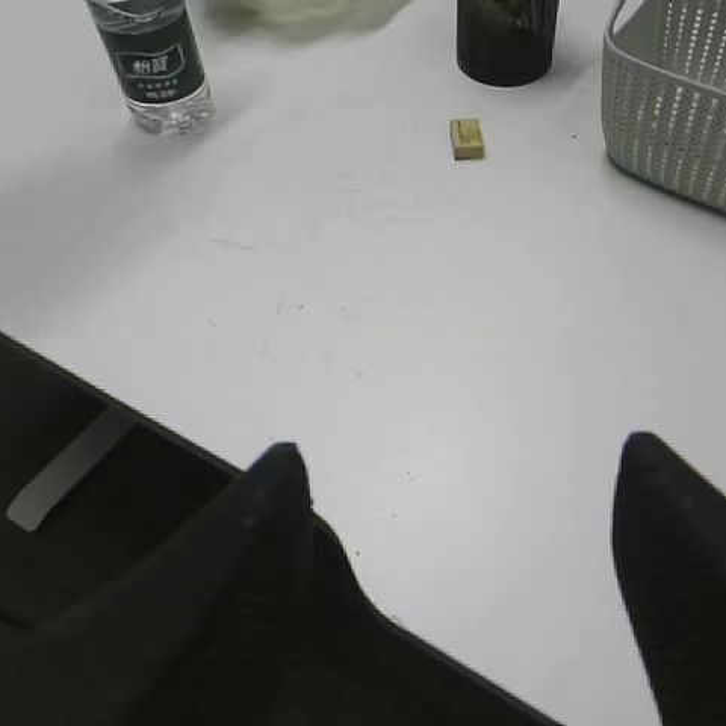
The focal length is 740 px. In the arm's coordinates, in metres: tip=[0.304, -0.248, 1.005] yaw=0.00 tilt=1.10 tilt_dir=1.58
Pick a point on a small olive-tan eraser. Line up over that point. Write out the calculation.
Small olive-tan eraser: pixel (465, 129)
Where the gripper would land: below the image
Gap right in the image ≈ 0.003 m
Gap up in the image ≈ 0.387 m
Image right, in the arm's axes = (cos(yaw), sin(yaw)) = (cos(0.00), sin(0.00)) = (1.000, 0.000)
Image up, in the arm's axes = (-sin(yaw), cos(yaw)) = (0.000, 1.000)
Move = gap right × image right + gap up × image up = 0.003 × (1.000, 0.000) + 0.387 × (0.000, 1.000) = (0.003, 0.387) m
Target = tip + move = (0.304, -0.248) + (0.003, 0.387) = (0.307, 0.139) m
Length of the move = √(0.003² + 0.387²) = 0.387 m
Already lined up (within 0.02 m)? 0.387 ≥ 0.02, so no
